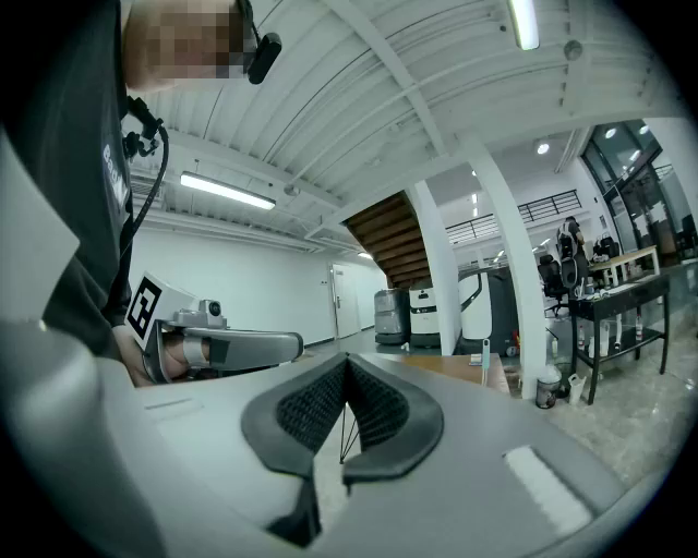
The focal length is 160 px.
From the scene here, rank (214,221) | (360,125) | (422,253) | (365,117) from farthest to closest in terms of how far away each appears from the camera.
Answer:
1. (422,253)
2. (214,221)
3. (360,125)
4. (365,117)

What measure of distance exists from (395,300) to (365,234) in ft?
4.596

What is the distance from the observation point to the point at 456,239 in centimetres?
629.1

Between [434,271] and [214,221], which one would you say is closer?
[434,271]

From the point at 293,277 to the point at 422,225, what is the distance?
267.9 centimetres

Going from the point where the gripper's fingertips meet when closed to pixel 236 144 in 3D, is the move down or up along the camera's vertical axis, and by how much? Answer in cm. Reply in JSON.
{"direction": "up", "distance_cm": 136.5}

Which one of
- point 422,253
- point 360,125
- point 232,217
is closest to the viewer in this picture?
point 360,125

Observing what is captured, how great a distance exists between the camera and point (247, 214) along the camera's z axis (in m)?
2.498

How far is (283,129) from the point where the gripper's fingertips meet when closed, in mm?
1949

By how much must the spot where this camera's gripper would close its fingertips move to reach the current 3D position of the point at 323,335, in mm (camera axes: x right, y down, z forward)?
(-609, 1469, 3543)

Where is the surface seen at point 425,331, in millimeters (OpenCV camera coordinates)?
(1179, 963, 2329)

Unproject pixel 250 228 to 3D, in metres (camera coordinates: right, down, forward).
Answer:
(-1.652, -0.690, 2.451)

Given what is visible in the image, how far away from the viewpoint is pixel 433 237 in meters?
1.966

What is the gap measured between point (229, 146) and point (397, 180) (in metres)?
1.988

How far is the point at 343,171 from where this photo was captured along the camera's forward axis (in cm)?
197.6

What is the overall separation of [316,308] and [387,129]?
3501 millimetres

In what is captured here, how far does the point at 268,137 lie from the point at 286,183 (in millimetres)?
563

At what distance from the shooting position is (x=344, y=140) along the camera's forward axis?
1.502 meters

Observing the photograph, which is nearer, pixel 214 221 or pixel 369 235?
pixel 214 221

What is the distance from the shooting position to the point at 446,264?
7.902 ft

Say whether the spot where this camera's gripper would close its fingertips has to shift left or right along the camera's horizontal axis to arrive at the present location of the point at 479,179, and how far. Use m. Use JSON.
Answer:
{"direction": "right", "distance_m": 1.414}

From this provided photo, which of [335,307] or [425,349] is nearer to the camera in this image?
[425,349]

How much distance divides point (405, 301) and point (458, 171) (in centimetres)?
491.2

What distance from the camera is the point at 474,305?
62.97 inches

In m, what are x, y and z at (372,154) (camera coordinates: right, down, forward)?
(0.272, -1.390, 1.730)

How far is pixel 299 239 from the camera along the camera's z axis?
10.687ft

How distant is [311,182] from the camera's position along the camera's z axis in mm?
2092
